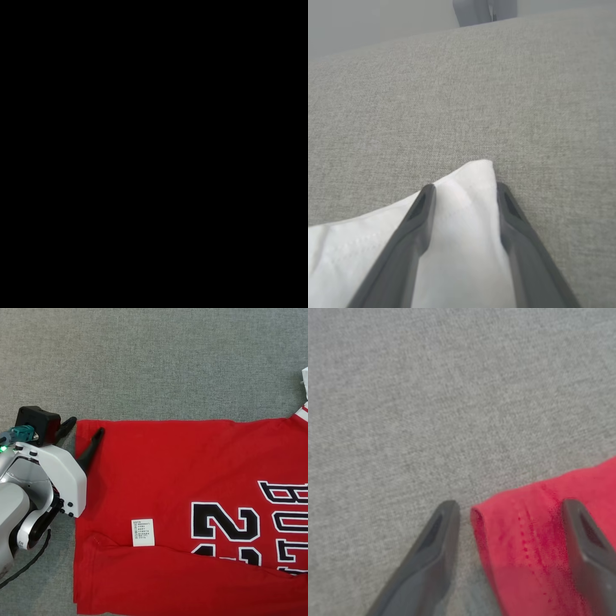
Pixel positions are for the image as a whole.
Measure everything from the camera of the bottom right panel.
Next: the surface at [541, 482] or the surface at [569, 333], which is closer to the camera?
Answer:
Pretty sure it's the surface at [541, 482].
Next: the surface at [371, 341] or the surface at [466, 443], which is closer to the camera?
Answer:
Pretty sure it's the surface at [466, 443].
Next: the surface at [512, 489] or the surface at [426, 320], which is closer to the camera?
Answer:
Pretty sure it's the surface at [512, 489].
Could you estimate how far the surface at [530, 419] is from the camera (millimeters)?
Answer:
About 111 mm from the camera.
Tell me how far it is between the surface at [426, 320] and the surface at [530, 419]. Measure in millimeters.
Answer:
That's roughly 67 mm.
